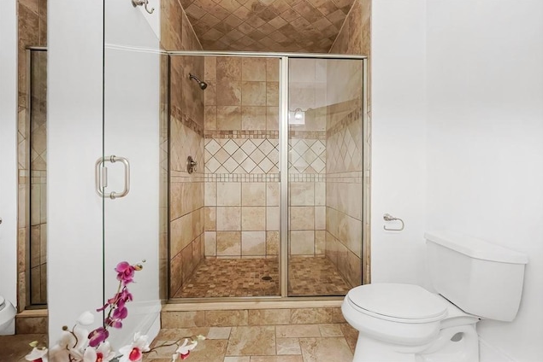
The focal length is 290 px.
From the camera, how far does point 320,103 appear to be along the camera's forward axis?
202 centimetres

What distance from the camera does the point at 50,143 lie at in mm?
771

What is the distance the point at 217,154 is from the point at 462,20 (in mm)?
2045

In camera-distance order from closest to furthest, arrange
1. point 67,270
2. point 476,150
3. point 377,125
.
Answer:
point 67,270 → point 476,150 → point 377,125

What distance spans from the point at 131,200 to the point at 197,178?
1.16 metres

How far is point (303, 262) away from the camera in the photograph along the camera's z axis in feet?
6.65

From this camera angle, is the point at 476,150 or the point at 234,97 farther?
the point at 234,97

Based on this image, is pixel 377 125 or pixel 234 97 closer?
pixel 377 125

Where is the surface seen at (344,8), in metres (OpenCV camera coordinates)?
(0.56, -1.34, 2.21)

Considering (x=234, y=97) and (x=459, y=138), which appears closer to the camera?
(x=459, y=138)

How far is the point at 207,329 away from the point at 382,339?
1.10 metres

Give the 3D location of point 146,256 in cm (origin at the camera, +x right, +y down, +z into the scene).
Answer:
(-71, 43, 163)

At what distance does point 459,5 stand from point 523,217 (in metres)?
1.15

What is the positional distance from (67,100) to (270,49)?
2309mm

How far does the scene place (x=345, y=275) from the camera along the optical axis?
204cm

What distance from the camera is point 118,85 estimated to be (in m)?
1.28

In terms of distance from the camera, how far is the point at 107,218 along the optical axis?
46.5 inches

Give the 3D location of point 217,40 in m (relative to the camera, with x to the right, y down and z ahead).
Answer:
(-0.51, -1.33, 2.72)

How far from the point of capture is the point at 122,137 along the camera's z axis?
1341 millimetres

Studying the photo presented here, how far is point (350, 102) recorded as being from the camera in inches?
79.2

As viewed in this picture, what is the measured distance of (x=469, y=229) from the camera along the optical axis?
1.47 m

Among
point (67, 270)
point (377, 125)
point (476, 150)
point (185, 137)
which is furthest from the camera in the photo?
point (185, 137)

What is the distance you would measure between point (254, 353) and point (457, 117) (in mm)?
1711
